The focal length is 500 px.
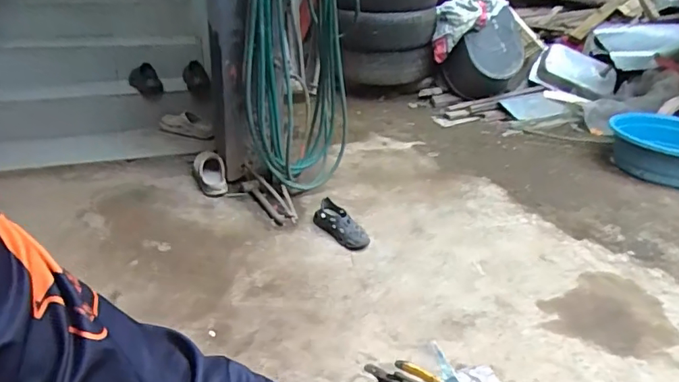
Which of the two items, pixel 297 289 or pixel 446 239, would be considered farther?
pixel 446 239

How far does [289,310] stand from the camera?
4.988ft

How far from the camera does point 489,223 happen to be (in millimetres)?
2203

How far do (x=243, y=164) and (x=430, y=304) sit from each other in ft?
3.38

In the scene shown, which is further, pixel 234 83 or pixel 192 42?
pixel 192 42

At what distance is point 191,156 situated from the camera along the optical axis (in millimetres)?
2238

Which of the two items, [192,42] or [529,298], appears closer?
[529,298]

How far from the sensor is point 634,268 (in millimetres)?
1919

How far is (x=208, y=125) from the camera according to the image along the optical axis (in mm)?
2380

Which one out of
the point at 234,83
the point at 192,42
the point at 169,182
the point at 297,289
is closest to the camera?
the point at 297,289

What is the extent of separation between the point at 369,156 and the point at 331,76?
1.672 ft

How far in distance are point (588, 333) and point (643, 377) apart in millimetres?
183

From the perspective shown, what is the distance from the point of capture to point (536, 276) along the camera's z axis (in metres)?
1.84

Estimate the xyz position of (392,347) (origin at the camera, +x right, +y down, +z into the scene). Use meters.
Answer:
(0.154, 0.455, 1.461)

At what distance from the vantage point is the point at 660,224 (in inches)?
90.83

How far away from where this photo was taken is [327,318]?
4.921 feet

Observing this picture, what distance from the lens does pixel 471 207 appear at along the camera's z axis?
91.16 inches

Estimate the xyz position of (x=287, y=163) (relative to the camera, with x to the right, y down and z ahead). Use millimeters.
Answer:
(-225, -119, 2182)

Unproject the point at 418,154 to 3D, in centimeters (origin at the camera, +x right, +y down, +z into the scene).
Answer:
(45.8, -21.0, 292.1)

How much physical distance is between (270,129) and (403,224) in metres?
0.70

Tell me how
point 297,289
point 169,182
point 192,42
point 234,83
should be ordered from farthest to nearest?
point 192,42 → point 169,182 → point 234,83 → point 297,289

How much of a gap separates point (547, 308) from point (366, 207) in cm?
87.4

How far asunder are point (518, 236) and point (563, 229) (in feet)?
0.92
